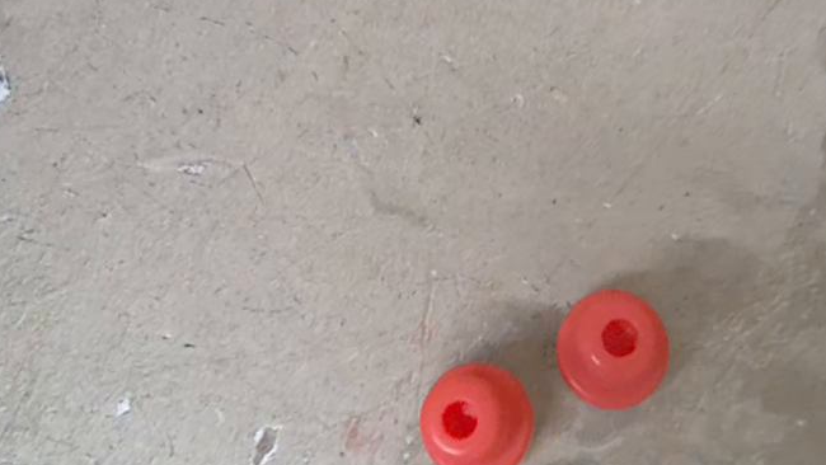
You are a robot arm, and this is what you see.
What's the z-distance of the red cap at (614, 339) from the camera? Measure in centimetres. 18
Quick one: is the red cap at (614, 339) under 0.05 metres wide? Yep
